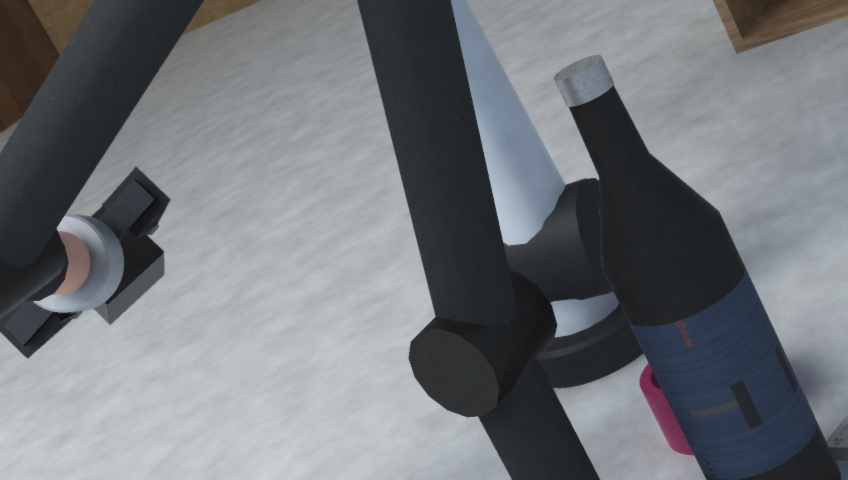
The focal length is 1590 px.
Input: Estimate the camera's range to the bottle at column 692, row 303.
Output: about 905 mm
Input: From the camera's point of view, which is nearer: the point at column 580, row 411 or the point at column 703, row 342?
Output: the point at column 703, row 342
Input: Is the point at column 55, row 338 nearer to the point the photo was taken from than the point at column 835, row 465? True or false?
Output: false
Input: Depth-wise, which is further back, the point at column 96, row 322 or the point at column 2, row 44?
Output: the point at column 2, row 44
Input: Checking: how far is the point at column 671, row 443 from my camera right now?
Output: about 1097 mm
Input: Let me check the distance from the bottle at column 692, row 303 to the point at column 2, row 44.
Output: about 4410 mm
